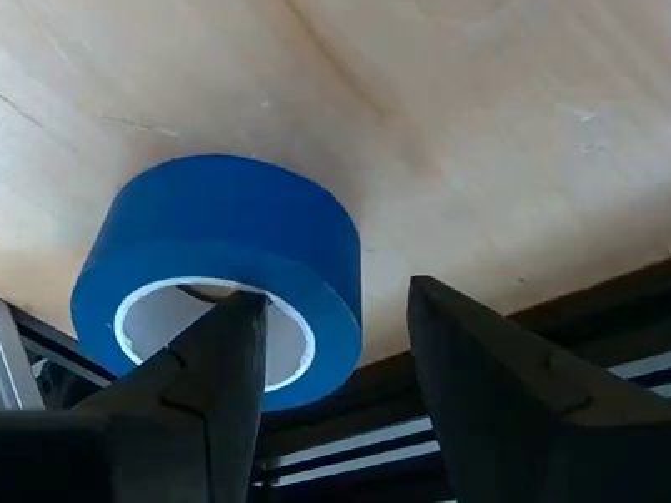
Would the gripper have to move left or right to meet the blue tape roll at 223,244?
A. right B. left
B
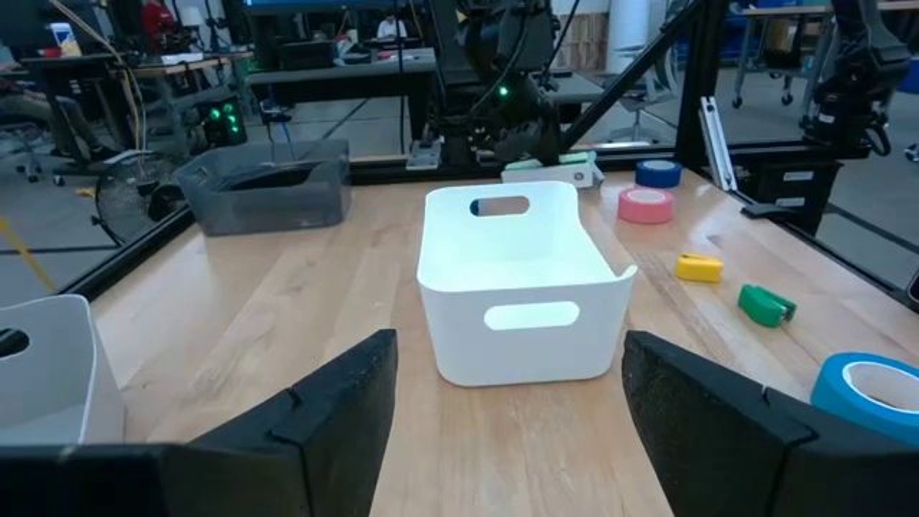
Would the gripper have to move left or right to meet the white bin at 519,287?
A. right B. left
A
